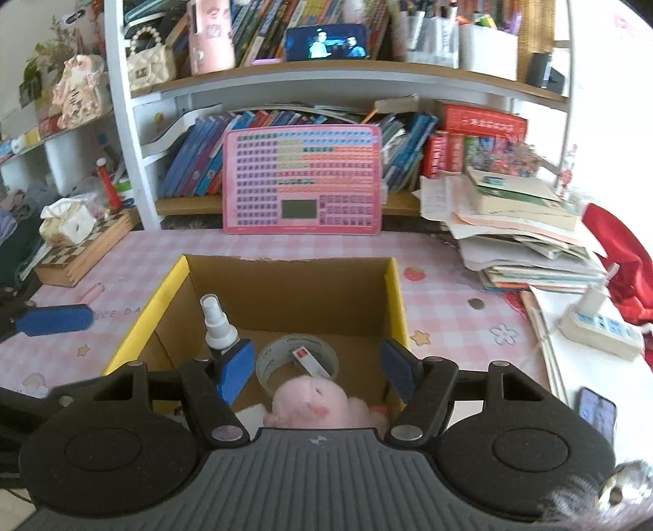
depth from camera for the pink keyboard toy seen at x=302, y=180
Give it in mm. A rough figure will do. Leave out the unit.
573
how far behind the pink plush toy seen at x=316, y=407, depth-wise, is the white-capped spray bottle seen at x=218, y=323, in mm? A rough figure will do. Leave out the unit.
78
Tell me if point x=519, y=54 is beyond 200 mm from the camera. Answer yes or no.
Yes.
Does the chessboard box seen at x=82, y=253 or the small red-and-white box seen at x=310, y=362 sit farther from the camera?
chessboard box
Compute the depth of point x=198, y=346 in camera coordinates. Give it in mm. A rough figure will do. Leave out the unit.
365
